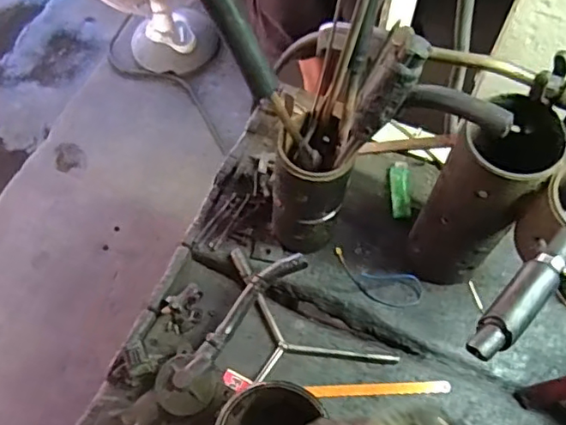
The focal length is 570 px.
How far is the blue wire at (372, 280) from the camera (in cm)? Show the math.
Opposite edges: (334, 254), (422, 288)
True size ~ 11.3 cm
Size in pixels = sqrt((422 - 334)**2 + (288 - 254)**2) = 94 px
Depth = focal length * true size / size in pixels = 570 * 11.3 / 94 = 68.5 cm
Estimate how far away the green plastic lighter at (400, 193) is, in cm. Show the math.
Opposite edges: (398, 161), (401, 219)
True size ~ 7.4 cm
Size in pixels = sqrt((401 - 398)**2 + (219 - 161)**2) = 58 px
Depth = focal length * true size / size in pixels = 570 * 7.4 / 58 = 72.7 cm
